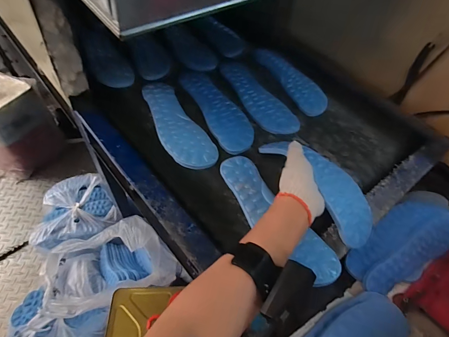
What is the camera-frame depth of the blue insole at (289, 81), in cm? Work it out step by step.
Edges: (264, 48), (322, 114)
Physical size across the view: about 21.5 cm
Size in pixels = sqrt((322 - 264)^2 + (114 - 48)^2) = 88 px
Focal length: about 290 px
Distance = focal length * physical size / size in pixels = 290 * 21.5 / 88 = 70.9 cm
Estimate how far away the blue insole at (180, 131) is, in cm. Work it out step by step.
Edges: (143, 86), (206, 168)
Physical size across the view: about 21.2 cm
Size in pixels = sqrt((206 - 143)^2 + (168 - 86)^2) = 103 px
Distance = focal length * physical size / size in pixels = 290 * 21.2 / 103 = 59.7 cm
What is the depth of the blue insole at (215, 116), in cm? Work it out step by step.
Edges: (192, 71), (246, 151)
Physical size across the view: about 21.0 cm
Size in pixels = sqrt((246 - 192)^2 + (151 - 71)^2) = 97 px
Distance = focal length * physical size / size in pixels = 290 * 21.0 / 97 = 62.8 cm
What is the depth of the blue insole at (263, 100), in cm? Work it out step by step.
Edges: (221, 64), (292, 134)
Physical size across the view: about 23.0 cm
Size in pixels = sqrt((292 - 221)^2 + (134 - 64)^2) = 100 px
Distance = focal length * physical size / size in pixels = 290 * 23.0 / 100 = 66.7 cm
